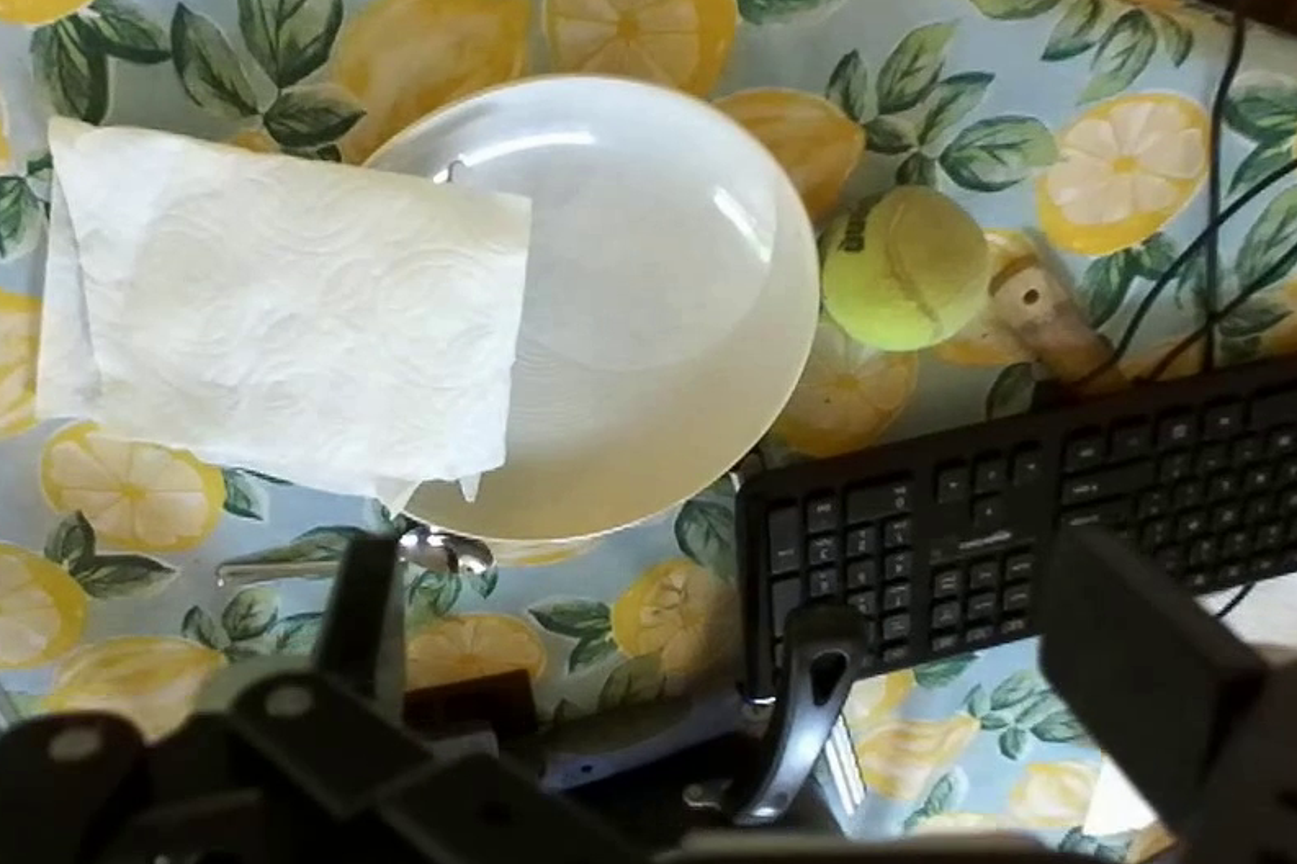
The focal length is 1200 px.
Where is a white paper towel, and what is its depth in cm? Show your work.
Position in the image: (287, 308)
Edge pixels: (45, 277), (515, 359)
Size in the image = sqrt((515 - 45)**2 + (359 - 277)**2) = 477 px
Actual size ~ 19.0 cm
Depth = focal length * actual size / size in the image = 1200 * 19.0 / 477 = 47.8 cm
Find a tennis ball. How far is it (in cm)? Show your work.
Position in the image: (906, 272)
Edge pixels: (822, 272), (992, 265)
Size in the image = sqrt((992 - 822)**2 + (272 - 265)**2) = 170 px
Actual size ~ 6.5 cm
Depth = focal length * actual size / size in the image = 1200 * 6.5 / 170 = 45.9 cm
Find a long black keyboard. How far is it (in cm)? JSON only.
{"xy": [1186, 460], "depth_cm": 59.0}
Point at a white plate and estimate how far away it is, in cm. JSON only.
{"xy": [663, 274], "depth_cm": 50.8}
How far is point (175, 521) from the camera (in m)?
0.56
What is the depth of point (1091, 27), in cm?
48.1
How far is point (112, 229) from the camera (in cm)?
46.7
